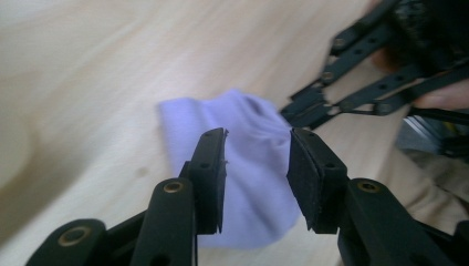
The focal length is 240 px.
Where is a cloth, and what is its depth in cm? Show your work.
Position in the image: (261, 211)
Opposite edges: (221, 96), (245, 247)
Span in the image = sqrt((245 - 221)**2 + (247 - 96)**2) = 153 px
Actual span ~ 10.5 cm
Distance = focal length * actual span / span in the image = 240 * 10.5 / 153 = 16.5 cm
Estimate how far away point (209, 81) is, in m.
0.180
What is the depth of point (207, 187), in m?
0.073
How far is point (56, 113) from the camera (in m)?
0.143
